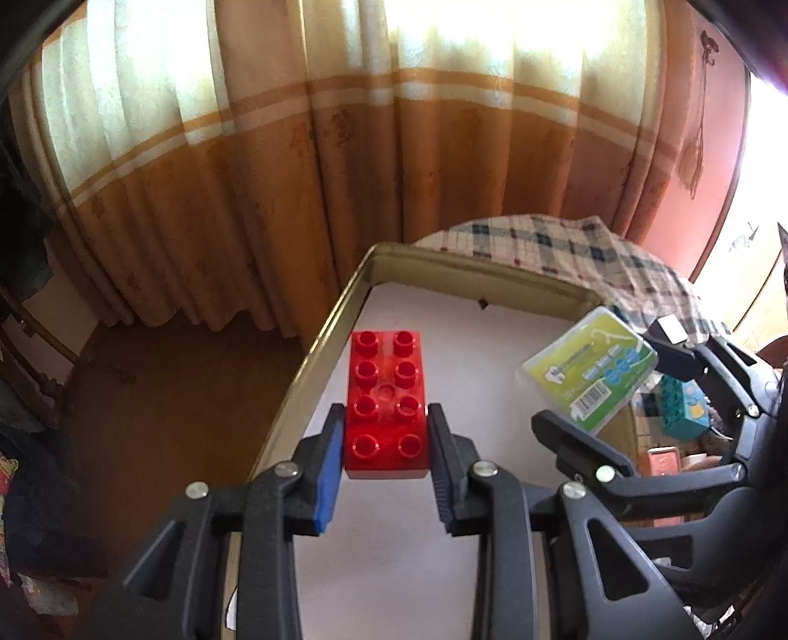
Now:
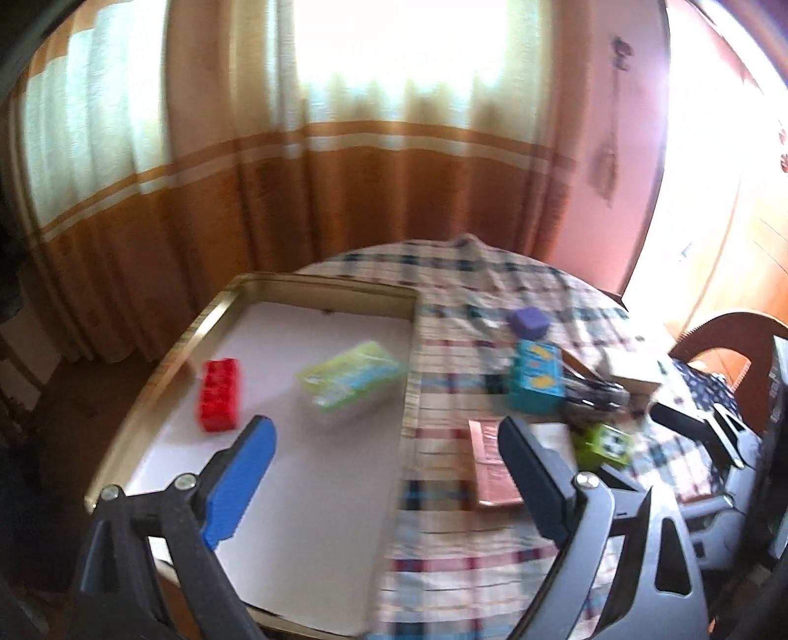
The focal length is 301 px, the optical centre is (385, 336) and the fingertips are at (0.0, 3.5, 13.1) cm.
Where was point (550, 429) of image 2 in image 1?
[697, 459]
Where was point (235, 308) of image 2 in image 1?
[361, 289]
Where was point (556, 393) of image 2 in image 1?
[704, 423]
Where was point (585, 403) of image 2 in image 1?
[717, 433]
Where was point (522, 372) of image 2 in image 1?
[683, 399]
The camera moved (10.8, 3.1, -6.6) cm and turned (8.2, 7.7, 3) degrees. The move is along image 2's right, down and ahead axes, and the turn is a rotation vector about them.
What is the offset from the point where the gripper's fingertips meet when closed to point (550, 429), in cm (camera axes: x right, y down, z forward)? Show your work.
Match in image 1: (697, 459)
Lens distortion: too large to triangulate
Depth by eye ≈ 20.6 cm
Right of the camera ≈ 13.2 cm
Down from the camera ≈ 7.3 cm
From the fingertips = (right, down, depth) - fingertips = (13.2, 7.3, 20.6) - (0.0, 3.5, 13.1) = (13.2, 3.8, 7.5) cm
Would closing now pinch that exact spot? no
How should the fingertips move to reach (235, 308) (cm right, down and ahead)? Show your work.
Match in image 1: (361, 289)
Lens distortion: too large to triangulate
Depth by eye ≈ 29.4 cm
Right of the camera ≈ -16.1 cm
Down from the camera ≈ -3.0 cm
From the fingertips = (right, down, depth) - fingertips = (-16.1, -3.0, 29.4) - (0.0, 3.5, 13.1) = (-16.1, -6.5, 16.3) cm
Would closing now pinch that exact spot? no
